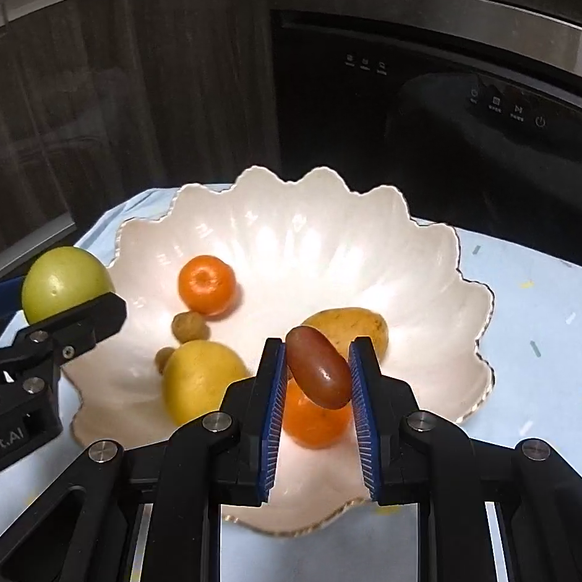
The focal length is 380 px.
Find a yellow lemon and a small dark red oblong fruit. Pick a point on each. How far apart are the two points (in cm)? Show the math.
Yellow lemon: at (199, 371), depth: about 20.2 cm
Small dark red oblong fruit: at (319, 368), depth: about 11.0 cm
Offset in the image plane: about 7.6 cm
Depth offset = 20.2 - 11.0 = 9.2 cm
Straight-line distance = sqrt(offset in the image plane^2 + depth offset^2) = sqrt(7.6^2 + 9.2^2) = 11.9 cm
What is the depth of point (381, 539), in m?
0.175
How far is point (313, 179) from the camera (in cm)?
33.0
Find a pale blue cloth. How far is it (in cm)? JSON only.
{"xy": [550, 343], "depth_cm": 26.4}
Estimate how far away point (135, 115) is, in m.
0.515
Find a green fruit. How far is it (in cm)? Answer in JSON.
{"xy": [65, 279], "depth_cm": 13.5}
